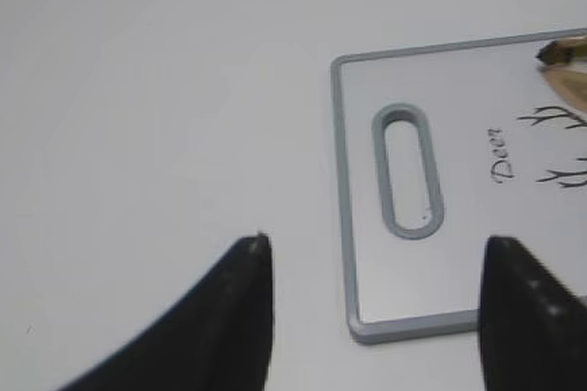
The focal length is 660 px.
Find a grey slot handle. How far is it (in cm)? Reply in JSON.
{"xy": [394, 112], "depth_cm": 48.5}
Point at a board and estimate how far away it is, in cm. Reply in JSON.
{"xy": [514, 157], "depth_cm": 45.1}
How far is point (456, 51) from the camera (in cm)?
52.1
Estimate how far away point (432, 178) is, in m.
0.442
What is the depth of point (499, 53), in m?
0.516
